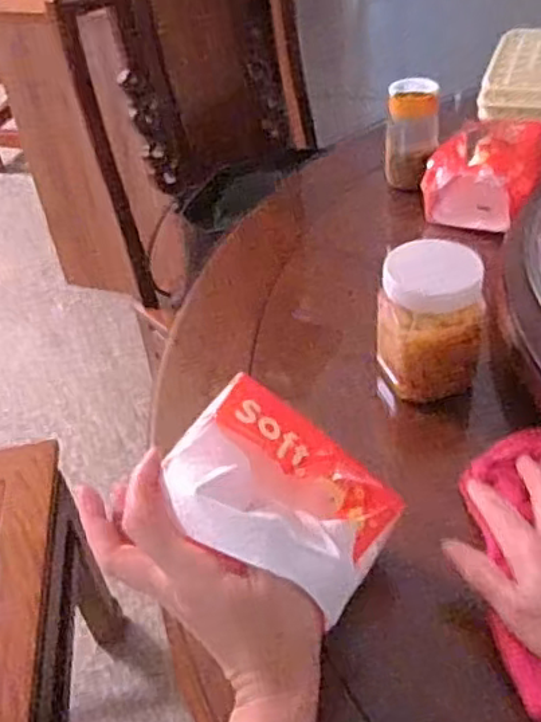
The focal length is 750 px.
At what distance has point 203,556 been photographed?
0.374 metres

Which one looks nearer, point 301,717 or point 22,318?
point 301,717

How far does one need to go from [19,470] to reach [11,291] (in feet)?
4.185

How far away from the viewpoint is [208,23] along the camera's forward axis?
3.829 feet

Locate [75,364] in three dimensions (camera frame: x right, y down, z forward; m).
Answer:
(-0.496, 0.009, 1.908)

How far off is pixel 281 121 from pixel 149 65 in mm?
279

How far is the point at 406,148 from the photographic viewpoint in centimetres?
81.6

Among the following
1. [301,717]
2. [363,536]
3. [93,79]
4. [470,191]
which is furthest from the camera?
[93,79]

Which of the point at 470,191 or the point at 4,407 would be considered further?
the point at 4,407

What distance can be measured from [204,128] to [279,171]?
0.175 meters

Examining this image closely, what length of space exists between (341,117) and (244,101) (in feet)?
3.921

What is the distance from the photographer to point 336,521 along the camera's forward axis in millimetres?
420

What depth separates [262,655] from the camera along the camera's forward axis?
1.200 ft

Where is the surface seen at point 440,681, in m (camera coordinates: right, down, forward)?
(0.095, 0.179, 0.418)

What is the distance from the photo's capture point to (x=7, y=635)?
820mm

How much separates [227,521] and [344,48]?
2.213m

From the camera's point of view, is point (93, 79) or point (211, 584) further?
point (93, 79)

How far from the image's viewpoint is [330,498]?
42.1 cm

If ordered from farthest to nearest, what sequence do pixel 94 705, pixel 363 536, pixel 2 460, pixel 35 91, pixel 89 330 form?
pixel 89 330
pixel 35 91
pixel 94 705
pixel 2 460
pixel 363 536

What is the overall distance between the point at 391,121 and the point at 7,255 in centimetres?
180.9

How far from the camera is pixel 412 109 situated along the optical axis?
2.611ft

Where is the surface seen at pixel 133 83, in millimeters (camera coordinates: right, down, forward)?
(-205, -412, 1126)

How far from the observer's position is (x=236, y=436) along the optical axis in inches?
16.43
